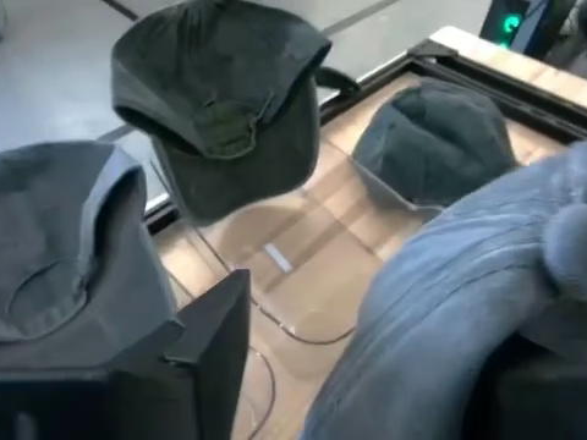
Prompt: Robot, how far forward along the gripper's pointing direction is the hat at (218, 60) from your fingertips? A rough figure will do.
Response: 0.33 metres

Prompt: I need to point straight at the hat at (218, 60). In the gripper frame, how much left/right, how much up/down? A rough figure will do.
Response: 0.08 metres left / 0.07 metres up

